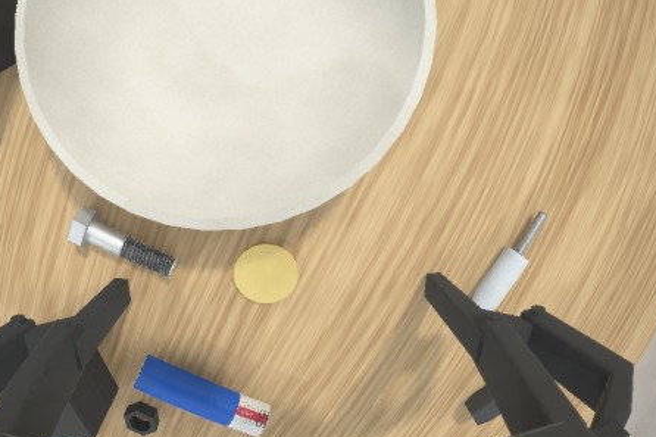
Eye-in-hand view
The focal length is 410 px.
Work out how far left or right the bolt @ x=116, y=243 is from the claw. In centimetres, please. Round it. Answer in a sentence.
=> For the fingers to line up with the bolt @ x=116, y=243, the hand should shift 5cm left.
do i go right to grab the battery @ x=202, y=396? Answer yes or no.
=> no
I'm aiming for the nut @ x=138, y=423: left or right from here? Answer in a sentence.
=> Relative to my fingers, the nut @ x=138, y=423 is on my left.
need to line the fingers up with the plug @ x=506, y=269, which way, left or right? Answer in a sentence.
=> To bring the tool in line with the plug @ x=506, y=269, nudge it right.
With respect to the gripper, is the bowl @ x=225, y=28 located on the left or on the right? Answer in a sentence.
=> To bring the tool in line with the bowl @ x=225, y=28, nudge it left.
